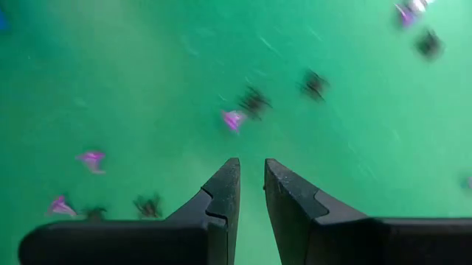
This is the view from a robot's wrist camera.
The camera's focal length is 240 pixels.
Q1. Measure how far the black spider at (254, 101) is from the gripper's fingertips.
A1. 15.4 centimeters.

